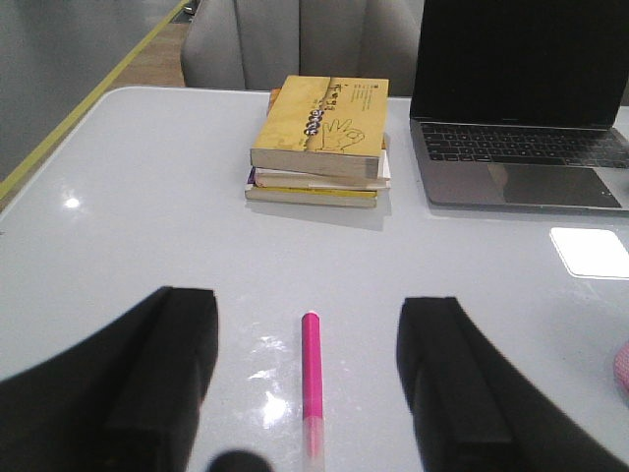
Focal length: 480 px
(1) Estimate the camera's range to the surface at (227, 310). Use inches. Digits only.
Solution: 17.1
(2) distance from camera to the surface at (200, 323), in inches? Digits only.
Solution: 3.8
(3) The surface at (307, 348) from the surface at (227, 310), distance, in inches? Digits only.
Solution: 3.5
